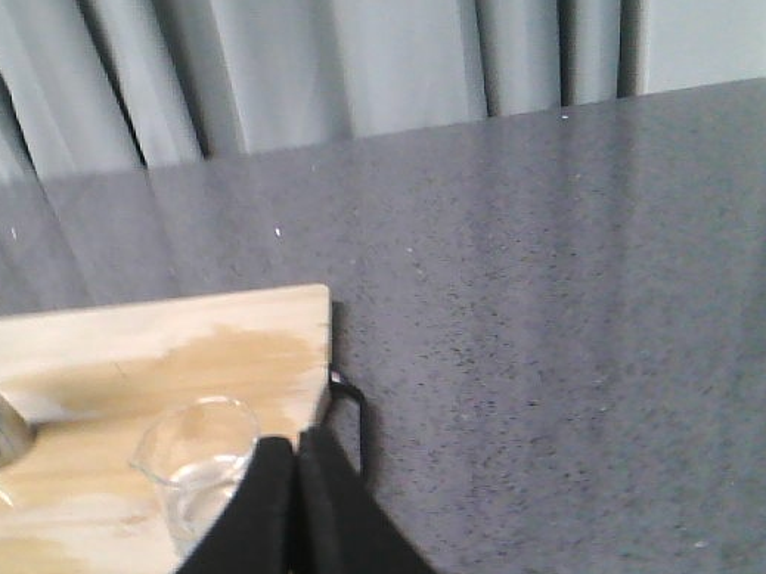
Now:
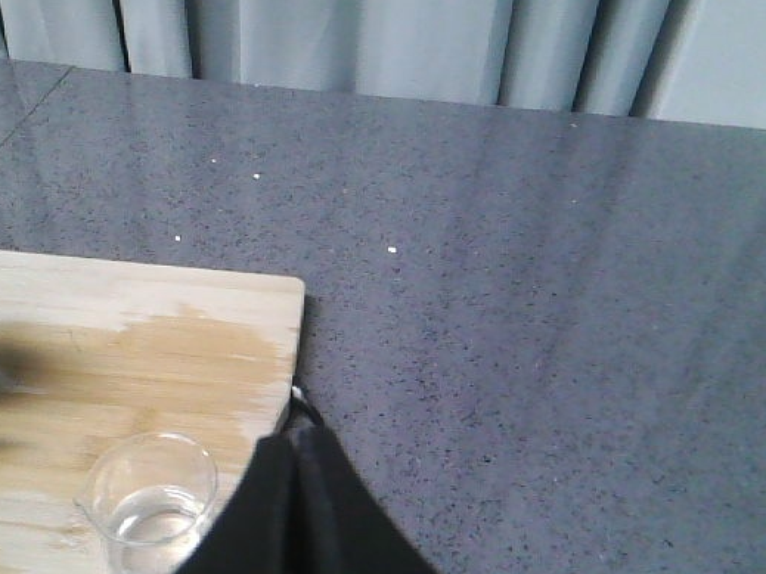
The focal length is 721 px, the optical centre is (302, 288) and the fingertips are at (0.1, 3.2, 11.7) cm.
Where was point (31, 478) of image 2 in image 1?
[91, 483]
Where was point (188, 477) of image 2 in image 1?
[242, 446]
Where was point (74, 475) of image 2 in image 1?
[132, 475]
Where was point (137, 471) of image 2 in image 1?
[192, 445]
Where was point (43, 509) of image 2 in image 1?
[104, 506]
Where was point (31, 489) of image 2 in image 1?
[91, 491]
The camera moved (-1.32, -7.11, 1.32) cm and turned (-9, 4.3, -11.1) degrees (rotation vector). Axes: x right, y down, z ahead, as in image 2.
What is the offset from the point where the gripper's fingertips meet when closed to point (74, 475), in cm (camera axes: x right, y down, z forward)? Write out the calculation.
Same point in image 1: (132, 475)
Lens distortion: small
Corrected for the turn = (132, 475) rotated by (9, -4.3, 11.1) degrees = (57, 320)
Disparity in y = 320 - 475 = -155 px
Pixels from centre = 320 - 288 = 32 px
Depth = (focal length * move down - pixels from centre * move ahead) / disparity = (721 * (-7.11) - 32 * 1.32) / (-155) = (-5126.31 - 42.24) / (-155) = -5168.55 / (-155) = 33.3 cm
Right of the camera = (x - centre x) * depth / focal length = (74 - 302) * 33.3 / 721 = -10.5 cm
Down from the camera = (y - centre y) * depth / focal length = (475 - 288) * 33.3 / 721 = 8.6 cm
From the fingertips = (right, down, depth) - fingertips = (-10.5, 8.6, 33.3) - (0.1, 3.2, 11.7) = (-10.6, 5.4, 21.6) cm
Between the fingers? no
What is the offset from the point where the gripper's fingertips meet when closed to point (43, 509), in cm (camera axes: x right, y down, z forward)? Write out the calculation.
Same point in image 1: (104, 506)
Lens distortion: small
Corrected for the turn = (104, 506) rotated by (9, -4.3, 11.1) degrees = (24, 345)
Disparity in y = 345 - 509 = -164 px
Pixels from centre = 345 - 288 = 57 px
Depth = (focal length * move down - pixels from centre * move ahead) / disparity = (721 * (-7.11) - 57 * 1.32) / (-164) = (-5126.31 - 75.24) / (-164) = -5201.55 / (-164) = 31.7 cm
Right of the camera = (x - centre x) * depth / focal length = (43 - 302) * 31.7 / 721 = -11.4 cm
Down from the camera = (y - centre y) * depth / focal length = (509 - 288) * 31.7 / 721 = 9.7 cm
From the fingertips = (right, down, depth) - fingertips = (-11.4, 9.7, 31.7) - (0.1, 3.2, 11.7) = (-11.5, 6.5, 20.0) cm
Between the fingers? no
